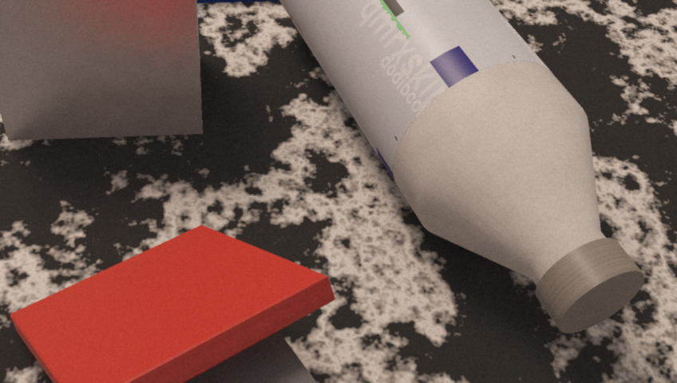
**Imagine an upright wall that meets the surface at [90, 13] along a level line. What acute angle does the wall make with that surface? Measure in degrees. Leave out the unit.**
0

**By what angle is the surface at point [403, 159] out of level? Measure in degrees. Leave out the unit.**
82

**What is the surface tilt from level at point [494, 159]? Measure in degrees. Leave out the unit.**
45

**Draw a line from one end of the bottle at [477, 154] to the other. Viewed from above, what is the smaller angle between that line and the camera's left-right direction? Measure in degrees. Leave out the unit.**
65

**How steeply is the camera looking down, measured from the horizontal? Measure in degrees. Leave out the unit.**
50

